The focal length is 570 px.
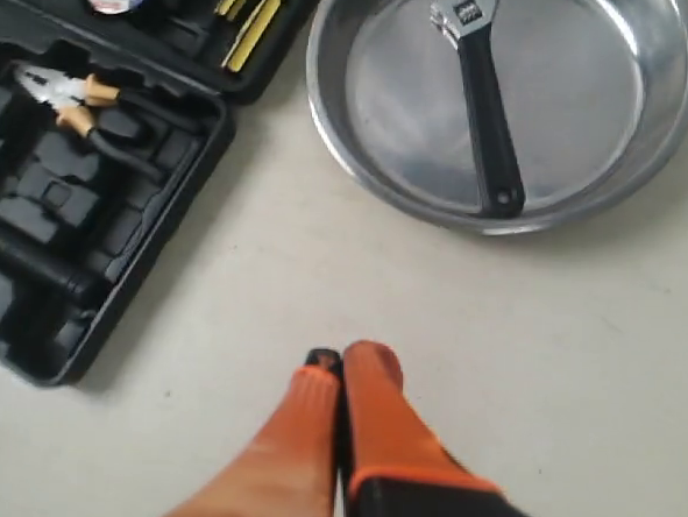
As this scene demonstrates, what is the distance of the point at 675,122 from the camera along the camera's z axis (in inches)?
12.97

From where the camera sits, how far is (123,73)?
407 mm

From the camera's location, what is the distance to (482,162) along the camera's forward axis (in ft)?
1.178

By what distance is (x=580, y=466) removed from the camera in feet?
1.109

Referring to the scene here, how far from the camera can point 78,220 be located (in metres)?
0.394

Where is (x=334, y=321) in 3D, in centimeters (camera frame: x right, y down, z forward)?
(-0.6, 4.2, 37.9)

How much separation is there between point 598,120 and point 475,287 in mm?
139

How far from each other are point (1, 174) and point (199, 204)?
0.469ft

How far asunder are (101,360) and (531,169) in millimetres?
318

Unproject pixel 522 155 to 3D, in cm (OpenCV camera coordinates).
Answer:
(12.0, -6.9, 38.4)

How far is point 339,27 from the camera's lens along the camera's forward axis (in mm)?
393

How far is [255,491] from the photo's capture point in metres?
0.069

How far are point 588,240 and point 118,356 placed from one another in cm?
32.0

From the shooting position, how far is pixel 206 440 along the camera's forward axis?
1.234 feet

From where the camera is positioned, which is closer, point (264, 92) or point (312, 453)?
point (312, 453)

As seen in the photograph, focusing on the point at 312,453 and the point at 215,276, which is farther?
the point at 215,276

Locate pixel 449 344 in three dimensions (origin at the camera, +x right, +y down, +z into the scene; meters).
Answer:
(0.067, 0.054, 0.364)

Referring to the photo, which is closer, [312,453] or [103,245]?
[312,453]

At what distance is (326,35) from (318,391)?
0.336 meters

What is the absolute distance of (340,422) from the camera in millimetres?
101

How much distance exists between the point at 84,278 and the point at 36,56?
174 mm
